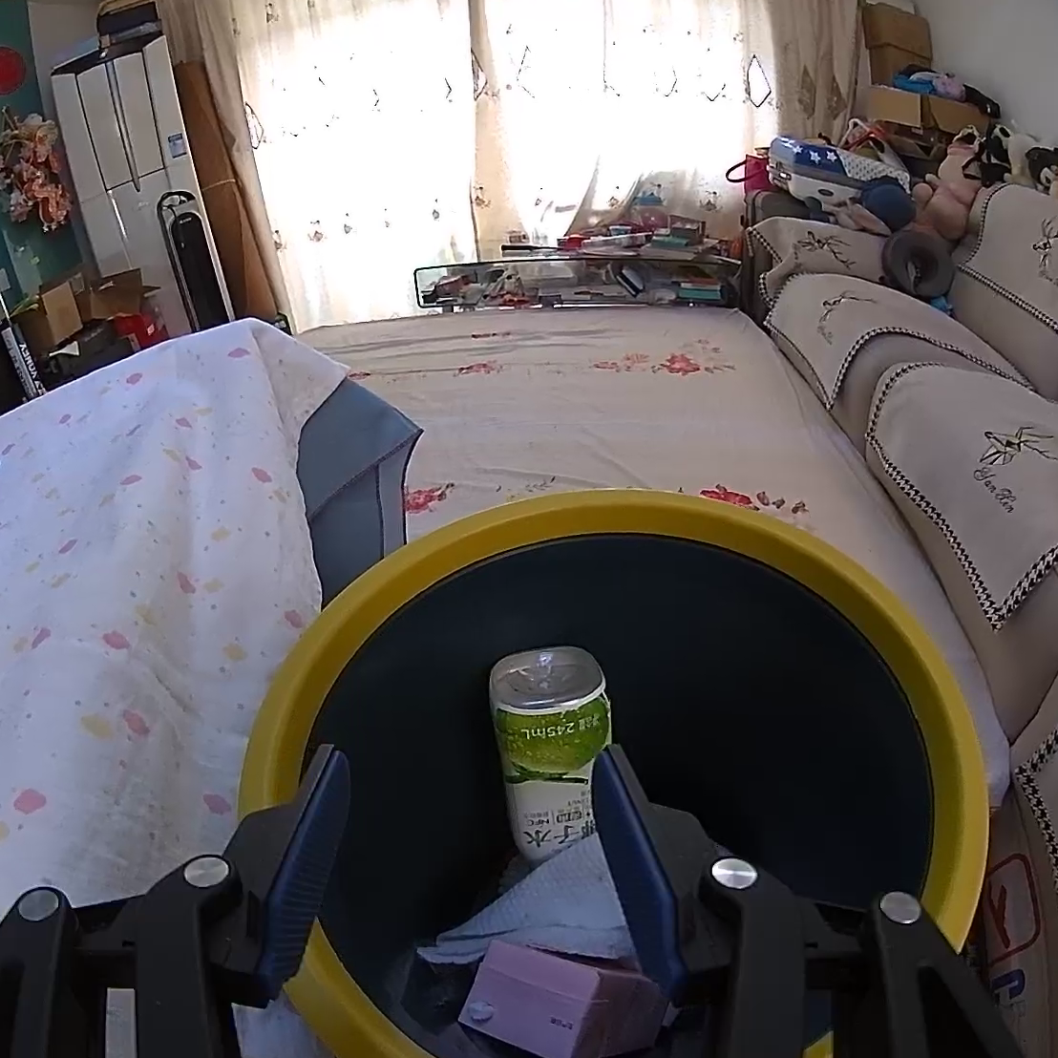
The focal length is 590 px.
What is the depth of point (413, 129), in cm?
184.0
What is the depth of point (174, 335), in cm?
199.6
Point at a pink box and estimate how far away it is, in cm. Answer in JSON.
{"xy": [560, 1004], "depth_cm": 17.0}
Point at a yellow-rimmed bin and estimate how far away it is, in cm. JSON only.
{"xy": [952, 755], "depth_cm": 13.0}
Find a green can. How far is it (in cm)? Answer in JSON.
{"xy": [551, 746], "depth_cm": 23.6}
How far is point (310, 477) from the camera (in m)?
0.357
